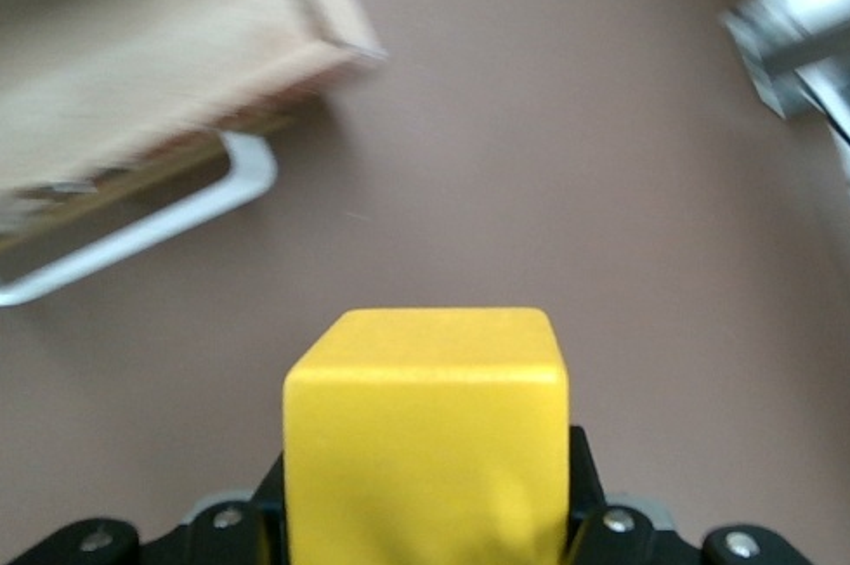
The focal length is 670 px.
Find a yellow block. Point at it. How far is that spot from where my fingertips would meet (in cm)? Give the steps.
Where the fingertips would meet: at (445, 461), depth ≈ 16.4 cm
Yellow block: at (425, 415), depth ≈ 12.4 cm
Ahead = object depth - fingertip depth = 12.4 - 16.4 = -4.0 cm
Right of the fingertips ≈ -0.1 cm
Down from the fingertips ≈ -2.3 cm
Total distance = √(ahead² + right² + down²) = √((-4.0)² + (-0.1)² + (-2.3)²) = 4.6 cm
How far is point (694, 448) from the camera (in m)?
0.59
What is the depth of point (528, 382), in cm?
12.5
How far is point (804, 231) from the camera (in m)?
0.59
